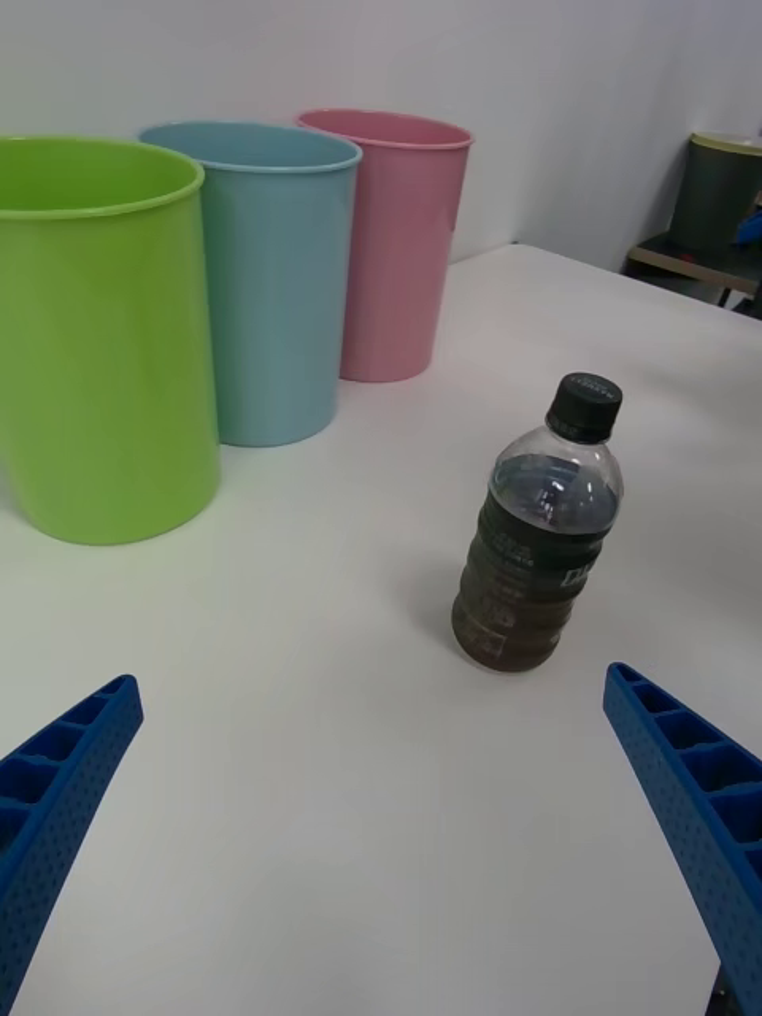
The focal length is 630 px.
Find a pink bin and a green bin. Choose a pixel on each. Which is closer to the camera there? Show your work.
Pink bin: at (389, 238), depth ≈ 55.2 cm
Green bin: at (100, 342), depth ≈ 34.3 cm
Comparison: 34.3 < 55.2
Answer: green bin
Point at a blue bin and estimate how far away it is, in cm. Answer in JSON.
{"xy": [273, 277], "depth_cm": 44.7}
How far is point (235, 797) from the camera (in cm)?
31.1
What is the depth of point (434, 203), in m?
0.548
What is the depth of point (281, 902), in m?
0.276
